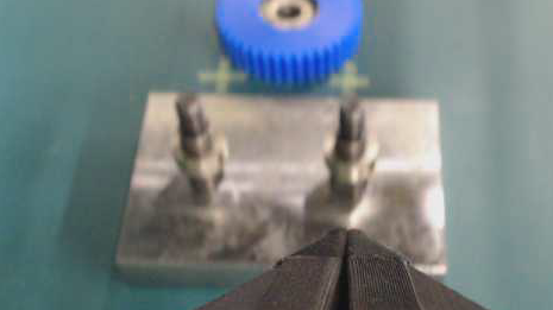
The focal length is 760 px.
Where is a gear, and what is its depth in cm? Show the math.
Pixel: (288, 12)
Opposite edges: (217, 21), (360, 21)
Span in the image = 360 - 217 = 143 px
Physical span ≈ 7.9 cm
Distance = focal length · physical span / span in the image = 760 · 7.9 / 143 = 42.0 cm
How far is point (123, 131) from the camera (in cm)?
40.7
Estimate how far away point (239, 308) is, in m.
0.125
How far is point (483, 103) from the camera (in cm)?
42.4
